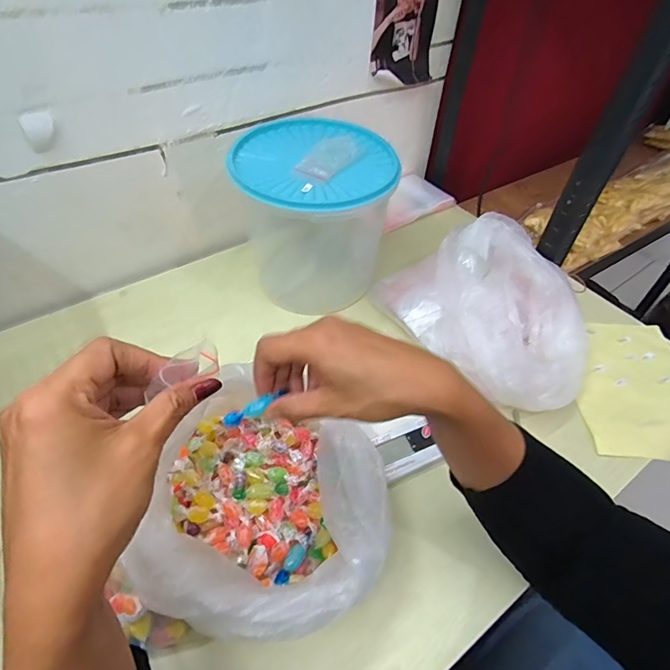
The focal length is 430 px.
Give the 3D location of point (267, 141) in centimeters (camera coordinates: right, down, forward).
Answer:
(-8.8, -25.3, 56.0)

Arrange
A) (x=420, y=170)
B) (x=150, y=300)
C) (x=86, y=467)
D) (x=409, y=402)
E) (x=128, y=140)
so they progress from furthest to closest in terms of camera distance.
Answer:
1. (x=420, y=170)
2. (x=150, y=300)
3. (x=128, y=140)
4. (x=409, y=402)
5. (x=86, y=467)

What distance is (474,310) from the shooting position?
50.3 cm

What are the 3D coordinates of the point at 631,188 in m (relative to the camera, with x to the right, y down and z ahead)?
(0.582, -0.287, 0.842)

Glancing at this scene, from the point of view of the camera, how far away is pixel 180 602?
0.963 ft

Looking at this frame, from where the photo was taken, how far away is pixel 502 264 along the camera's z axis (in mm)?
570

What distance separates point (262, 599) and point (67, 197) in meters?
0.509

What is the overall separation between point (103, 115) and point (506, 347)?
20.92 inches

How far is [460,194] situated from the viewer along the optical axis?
82.3cm

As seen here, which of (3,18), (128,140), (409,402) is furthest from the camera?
(128,140)

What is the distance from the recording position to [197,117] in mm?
552

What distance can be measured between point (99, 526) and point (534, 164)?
756 mm

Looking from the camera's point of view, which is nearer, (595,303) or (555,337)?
(555,337)

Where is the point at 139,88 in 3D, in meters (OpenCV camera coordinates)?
(-0.227, -0.287, 0.497)

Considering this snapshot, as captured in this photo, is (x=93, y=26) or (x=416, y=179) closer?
(x=93, y=26)

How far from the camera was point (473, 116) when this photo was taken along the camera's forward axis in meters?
0.715

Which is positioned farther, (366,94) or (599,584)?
(366,94)

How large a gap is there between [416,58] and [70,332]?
651mm

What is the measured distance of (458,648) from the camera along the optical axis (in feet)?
1.190

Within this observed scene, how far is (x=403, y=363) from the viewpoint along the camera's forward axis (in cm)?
27.6

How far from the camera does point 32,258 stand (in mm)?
553

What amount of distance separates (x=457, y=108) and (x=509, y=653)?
2.682ft

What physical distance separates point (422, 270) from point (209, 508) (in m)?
0.399
